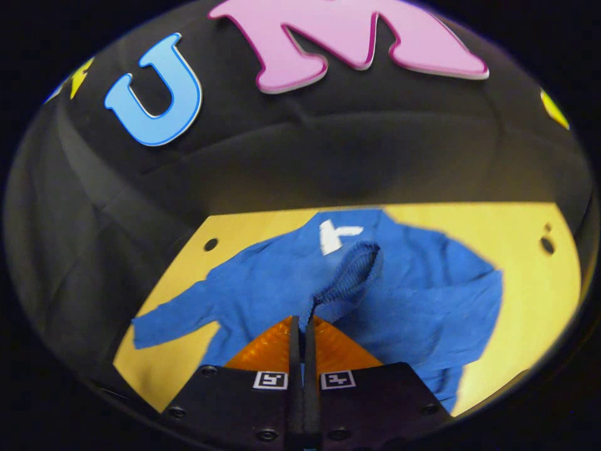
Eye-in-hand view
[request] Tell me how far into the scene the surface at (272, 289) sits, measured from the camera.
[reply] About 0.344 metres.
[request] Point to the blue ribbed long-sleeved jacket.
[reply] (267, 288)
